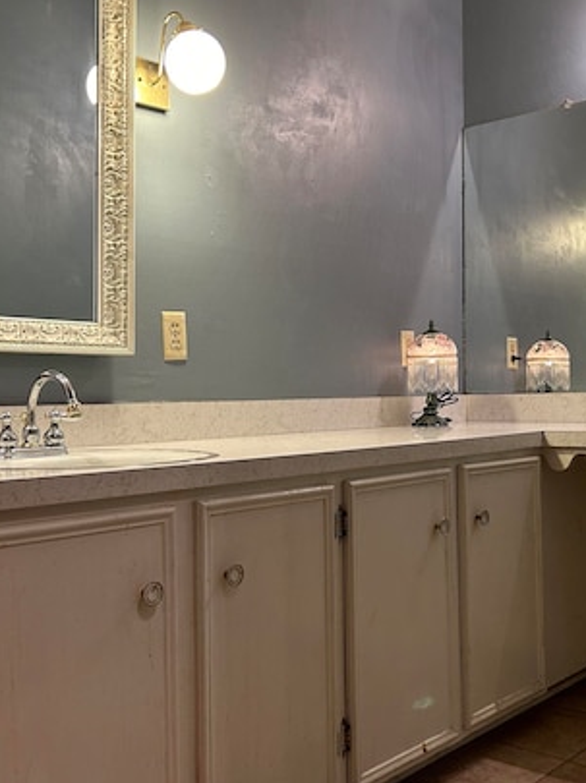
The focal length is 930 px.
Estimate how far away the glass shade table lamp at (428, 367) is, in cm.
286.1
